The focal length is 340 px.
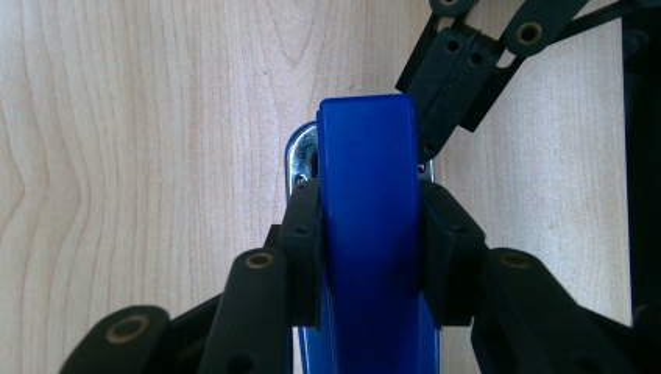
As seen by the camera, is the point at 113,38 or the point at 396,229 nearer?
the point at 396,229

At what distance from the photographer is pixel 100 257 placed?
0.463 ft

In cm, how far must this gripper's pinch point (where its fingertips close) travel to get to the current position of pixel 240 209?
5.3

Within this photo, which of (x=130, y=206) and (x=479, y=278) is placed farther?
(x=130, y=206)

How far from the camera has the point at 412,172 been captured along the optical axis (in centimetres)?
7.3

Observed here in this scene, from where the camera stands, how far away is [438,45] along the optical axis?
0.083 meters

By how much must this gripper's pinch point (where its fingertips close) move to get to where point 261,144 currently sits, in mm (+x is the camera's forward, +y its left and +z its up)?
(26, 38, 25)

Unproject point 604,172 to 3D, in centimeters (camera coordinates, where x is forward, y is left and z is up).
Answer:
(13.4, -10.9, 0.6)

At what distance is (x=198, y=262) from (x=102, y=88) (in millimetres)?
85

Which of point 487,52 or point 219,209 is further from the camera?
point 219,209

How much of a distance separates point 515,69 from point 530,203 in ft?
0.234

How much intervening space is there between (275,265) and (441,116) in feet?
0.197

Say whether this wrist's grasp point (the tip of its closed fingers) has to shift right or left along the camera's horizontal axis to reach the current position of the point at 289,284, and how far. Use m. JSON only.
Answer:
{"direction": "left", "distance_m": 0.017}

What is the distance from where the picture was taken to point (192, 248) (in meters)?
0.140

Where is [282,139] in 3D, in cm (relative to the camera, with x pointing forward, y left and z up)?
(14.0, 2.0, 2.0)

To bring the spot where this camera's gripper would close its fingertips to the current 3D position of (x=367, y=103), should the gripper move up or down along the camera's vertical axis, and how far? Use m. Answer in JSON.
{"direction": "up", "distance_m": 0.026}

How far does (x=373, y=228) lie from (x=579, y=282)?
4.42 inches

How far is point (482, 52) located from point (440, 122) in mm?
20

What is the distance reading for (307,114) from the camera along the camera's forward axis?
13.9 centimetres

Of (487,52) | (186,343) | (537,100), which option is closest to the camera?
(186,343)

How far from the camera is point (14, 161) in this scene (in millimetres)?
143

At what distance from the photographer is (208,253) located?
0.458 feet

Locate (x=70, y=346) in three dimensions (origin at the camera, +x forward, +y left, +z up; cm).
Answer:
(14.0, 10.9, -6.7)

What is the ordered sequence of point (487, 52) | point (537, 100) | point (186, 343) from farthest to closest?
point (537, 100), point (487, 52), point (186, 343)

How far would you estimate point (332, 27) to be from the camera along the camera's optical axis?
14.0cm

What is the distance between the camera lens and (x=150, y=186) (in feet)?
0.463

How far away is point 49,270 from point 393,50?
0.562 ft
